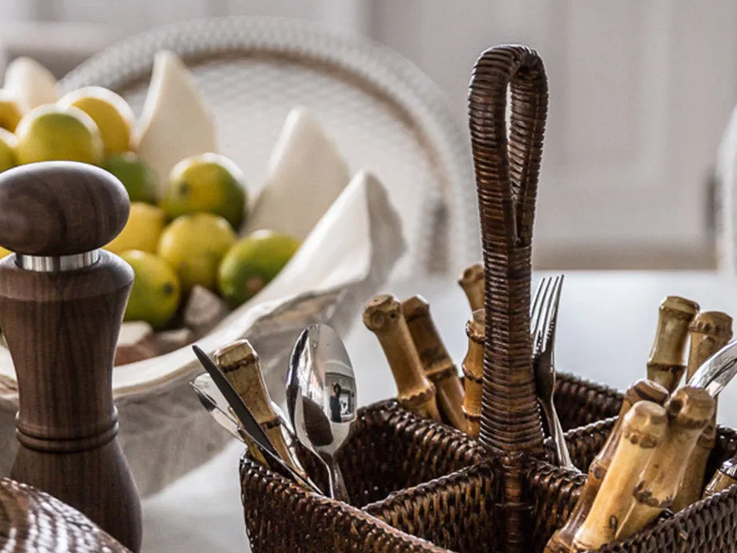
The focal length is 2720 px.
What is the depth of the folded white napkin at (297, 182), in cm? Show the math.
Edges: (300, 106), (248, 233)
Real span ≈ 9.6 cm
Apparent span = √((300 - 248)² + (233 - 106)²) = 137 px
Depth = focal length · real span / apparent span = 2720 · 9.6 / 137 = 190.6 cm
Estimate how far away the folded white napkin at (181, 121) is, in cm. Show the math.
Edges: (159, 52), (216, 151)
Real span ≈ 8.3 cm
Apparent span = √((216 - 159)² + (151 - 52)²) = 114 px
Depth = focal length · real span / apparent span = 2720 · 8.3 / 114 = 198.0 cm
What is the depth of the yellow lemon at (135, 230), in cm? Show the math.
Edges: (105, 246), (163, 211)
Real span ≈ 4.6 cm
Apparent span = √((163 - 105)² + (246 - 211)²) = 68 px
Depth = focal length · real span / apparent span = 2720 · 4.6 / 68 = 184.0 cm
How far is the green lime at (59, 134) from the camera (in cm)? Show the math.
Edges: (15, 134), (100, 134)
Real span ≈ 5.6 cm
Apparent span = 100 - 15 = 85 px
Depth = focal length · real span / apparent span = 2720 · 5.6 / 85 = 179.2 cm
